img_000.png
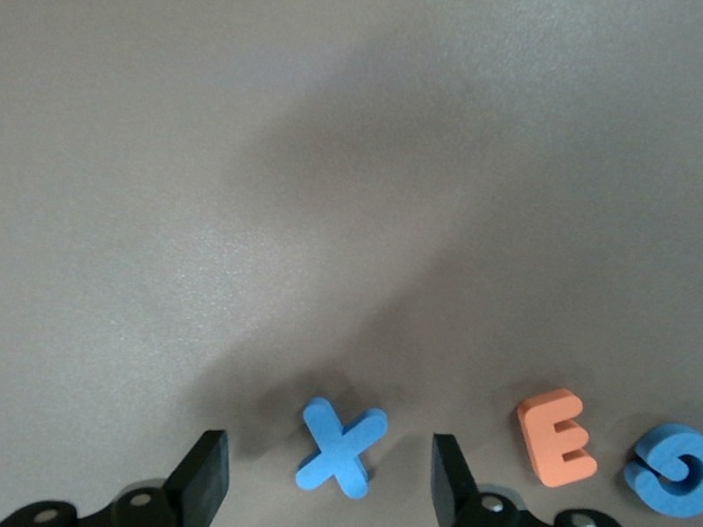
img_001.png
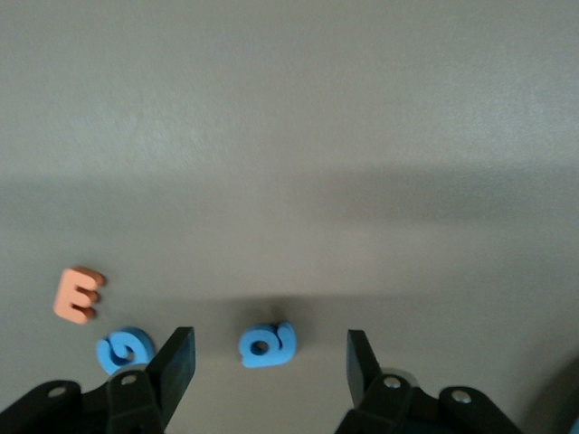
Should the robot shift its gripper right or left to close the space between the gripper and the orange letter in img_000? right
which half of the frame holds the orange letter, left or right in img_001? left
